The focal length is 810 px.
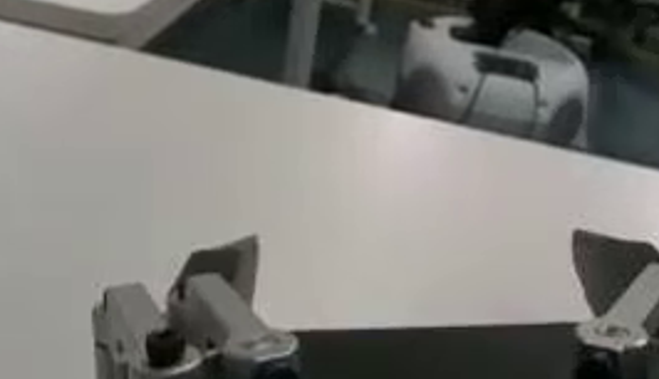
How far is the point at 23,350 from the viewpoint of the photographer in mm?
379

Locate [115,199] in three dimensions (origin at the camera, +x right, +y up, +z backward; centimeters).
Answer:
(-12.0, -0.4, -48.6)

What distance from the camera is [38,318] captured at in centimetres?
39.8

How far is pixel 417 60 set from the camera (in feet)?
7.312

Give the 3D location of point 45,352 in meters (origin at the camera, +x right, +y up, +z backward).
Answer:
(-0.121, -0.070, -0.379)

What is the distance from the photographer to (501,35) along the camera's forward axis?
2.321 metres

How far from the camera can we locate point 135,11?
28.48 inches

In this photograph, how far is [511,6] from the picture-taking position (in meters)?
2.267

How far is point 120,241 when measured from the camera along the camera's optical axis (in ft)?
1.495

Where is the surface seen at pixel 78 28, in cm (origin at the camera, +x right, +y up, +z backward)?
(-20.8, 13.6, -70.4)

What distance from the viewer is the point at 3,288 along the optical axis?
16.25 inches

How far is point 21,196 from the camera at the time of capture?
0.479 m
